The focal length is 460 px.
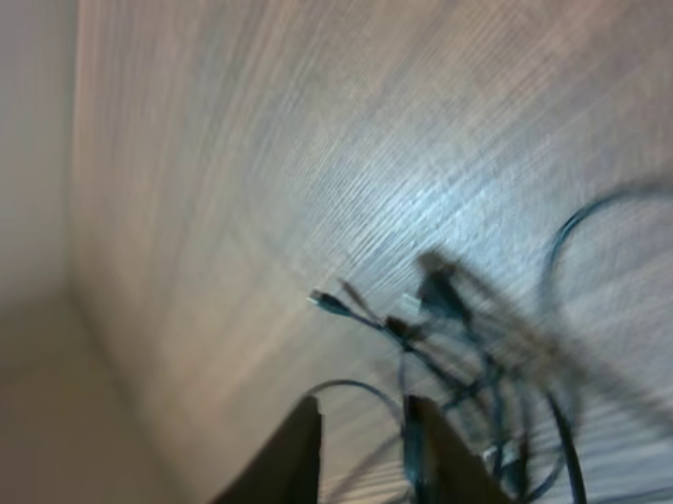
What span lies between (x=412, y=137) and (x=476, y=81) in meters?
0.044

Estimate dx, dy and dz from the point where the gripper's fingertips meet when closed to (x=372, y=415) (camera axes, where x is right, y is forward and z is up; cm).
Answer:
(2.0, 23.6, -8.4)

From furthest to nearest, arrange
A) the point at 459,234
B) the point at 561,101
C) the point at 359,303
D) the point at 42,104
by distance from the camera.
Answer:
the point at 42,104, the point at 359,303, the point at 459,234, the point at 561,101

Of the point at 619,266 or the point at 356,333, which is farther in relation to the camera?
the point at 356,333

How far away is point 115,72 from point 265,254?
0.258 m

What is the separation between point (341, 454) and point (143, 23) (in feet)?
1.304

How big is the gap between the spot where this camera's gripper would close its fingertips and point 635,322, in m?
0.143

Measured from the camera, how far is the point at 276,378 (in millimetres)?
418

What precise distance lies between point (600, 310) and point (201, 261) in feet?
1.187

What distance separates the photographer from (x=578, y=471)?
0.219 metres

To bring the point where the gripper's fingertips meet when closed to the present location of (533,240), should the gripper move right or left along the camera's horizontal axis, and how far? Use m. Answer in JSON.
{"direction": "right", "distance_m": 0.083}

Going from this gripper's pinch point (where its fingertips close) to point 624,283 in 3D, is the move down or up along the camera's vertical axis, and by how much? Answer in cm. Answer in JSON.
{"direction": "up", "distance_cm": 2.2}

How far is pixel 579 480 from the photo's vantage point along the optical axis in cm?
22.0

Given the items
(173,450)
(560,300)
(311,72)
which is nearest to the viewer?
(560,300)

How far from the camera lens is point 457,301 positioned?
0.242 meters

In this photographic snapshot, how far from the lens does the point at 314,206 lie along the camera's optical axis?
302 mm

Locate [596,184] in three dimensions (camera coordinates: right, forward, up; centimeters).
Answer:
(10.3, 17.3, 2.7)

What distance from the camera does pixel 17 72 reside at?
0.494 m

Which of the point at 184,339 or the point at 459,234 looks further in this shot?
the point at 184,339

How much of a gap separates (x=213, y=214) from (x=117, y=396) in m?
0.610

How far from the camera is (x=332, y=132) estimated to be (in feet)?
0.884

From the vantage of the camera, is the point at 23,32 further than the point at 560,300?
Yes

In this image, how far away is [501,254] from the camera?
0.701 feet

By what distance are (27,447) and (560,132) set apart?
0.901 metres

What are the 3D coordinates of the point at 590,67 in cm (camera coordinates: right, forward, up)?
(9.5, 16.2, 6.9)

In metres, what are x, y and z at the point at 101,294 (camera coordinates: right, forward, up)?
(-0.378, 0.761, -0.069)

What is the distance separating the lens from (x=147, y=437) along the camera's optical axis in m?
0.840
